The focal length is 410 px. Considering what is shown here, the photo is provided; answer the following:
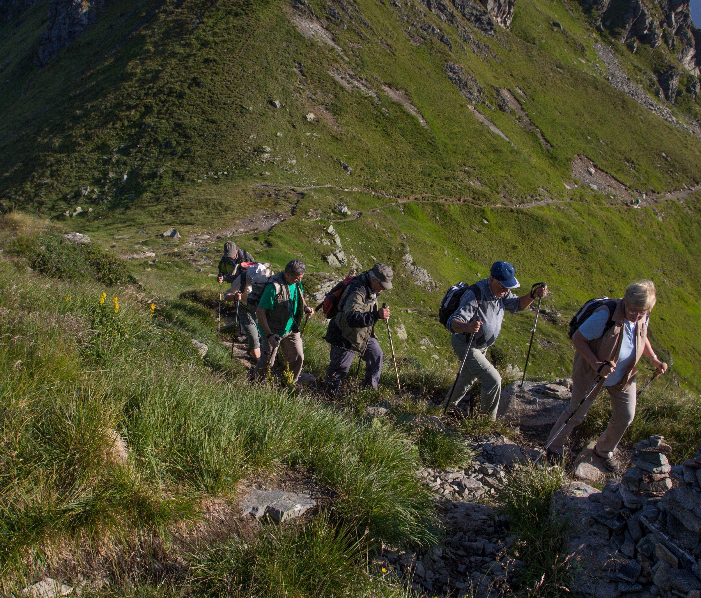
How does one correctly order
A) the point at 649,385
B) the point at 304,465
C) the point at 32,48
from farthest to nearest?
the point at 32,48 → the point at 649,385 → the point at 304,465

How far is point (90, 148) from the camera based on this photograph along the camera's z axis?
38938 millimetres

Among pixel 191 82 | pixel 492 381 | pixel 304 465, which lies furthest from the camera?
pixel 191 82

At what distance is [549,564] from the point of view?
3240mm

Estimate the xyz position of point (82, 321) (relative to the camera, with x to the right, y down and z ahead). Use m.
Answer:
(-2.96, 0.25, 4.54)

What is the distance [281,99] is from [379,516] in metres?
49.4

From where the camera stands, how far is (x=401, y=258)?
3172 centimetres

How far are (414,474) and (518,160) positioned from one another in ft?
210

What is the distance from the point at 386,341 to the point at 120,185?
29.0 m

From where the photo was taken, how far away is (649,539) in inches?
126

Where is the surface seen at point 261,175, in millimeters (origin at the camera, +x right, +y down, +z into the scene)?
(-7908, -10908, 36344)

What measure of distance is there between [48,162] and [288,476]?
1825 inches

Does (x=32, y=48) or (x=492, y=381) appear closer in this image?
(x=492, y=381)

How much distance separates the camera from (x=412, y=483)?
387cm

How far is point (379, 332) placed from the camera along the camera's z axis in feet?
64.7

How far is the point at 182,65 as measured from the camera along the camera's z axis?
4681cm

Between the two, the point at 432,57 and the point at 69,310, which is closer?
the point at 69,310

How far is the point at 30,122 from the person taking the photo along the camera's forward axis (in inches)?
1861

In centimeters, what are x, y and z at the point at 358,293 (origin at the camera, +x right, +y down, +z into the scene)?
(11, -8, 575)

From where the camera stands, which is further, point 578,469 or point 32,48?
point 32,48

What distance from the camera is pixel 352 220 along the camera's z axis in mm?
32594

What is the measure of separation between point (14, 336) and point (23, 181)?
143ft

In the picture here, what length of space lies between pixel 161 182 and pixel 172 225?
11.4 metres
